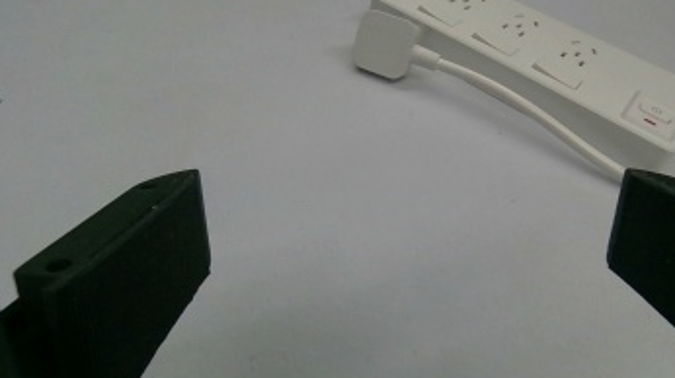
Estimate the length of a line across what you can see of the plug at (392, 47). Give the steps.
Actual span ≈ 5.1 cm
Opposite edges: (358, 36), (436, 62)
Span in pixels = √((436 - 358)² + (62 - 36)²) = 82 px
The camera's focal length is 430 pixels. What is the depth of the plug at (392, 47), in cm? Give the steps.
Distance = focal length · actual span / span in pixels = 430 · 5.1 / 82 = 26.7 cm
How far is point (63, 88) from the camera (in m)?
0.228
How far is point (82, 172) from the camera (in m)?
0.194
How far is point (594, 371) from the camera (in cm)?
16.5
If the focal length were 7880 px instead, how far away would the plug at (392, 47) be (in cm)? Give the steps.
Distance = focal length · actual span / span in pixels = 7880 · 5.1 / 82 = 490.1 cm
